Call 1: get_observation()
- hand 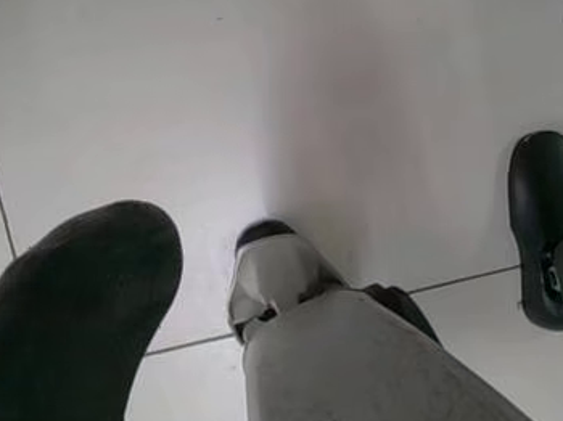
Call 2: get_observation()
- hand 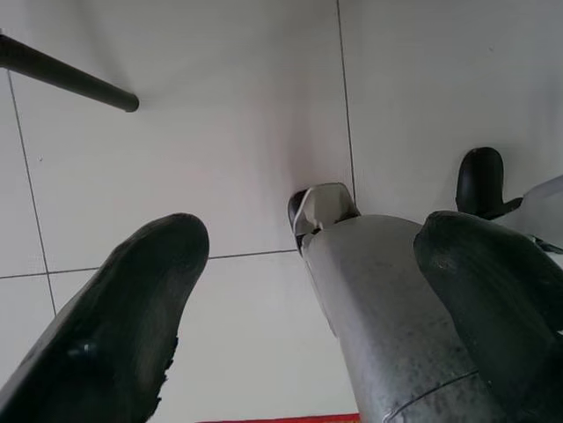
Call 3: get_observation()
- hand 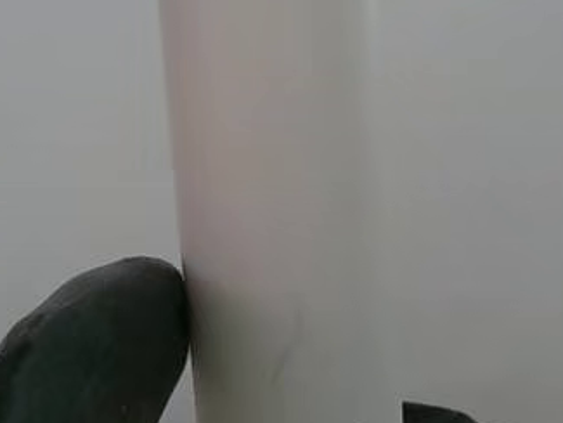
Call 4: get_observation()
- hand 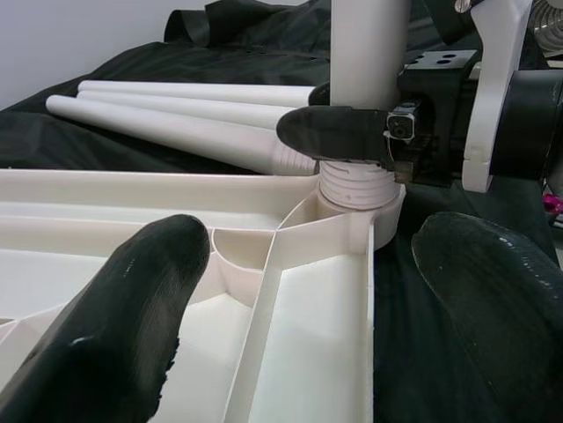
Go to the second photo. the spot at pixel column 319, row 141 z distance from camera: 59.7 cm
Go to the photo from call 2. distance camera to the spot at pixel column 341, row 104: 59.1 cm
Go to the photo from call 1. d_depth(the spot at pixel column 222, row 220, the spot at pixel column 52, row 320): 54.6 cm
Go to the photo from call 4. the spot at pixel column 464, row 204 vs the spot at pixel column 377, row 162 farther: the spot at pixel column 464, row 204
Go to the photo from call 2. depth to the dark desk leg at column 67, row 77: 41.6 cm
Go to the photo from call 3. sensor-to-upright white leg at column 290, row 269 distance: 9.2 cm
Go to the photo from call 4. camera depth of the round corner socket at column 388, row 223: 22.9 cm
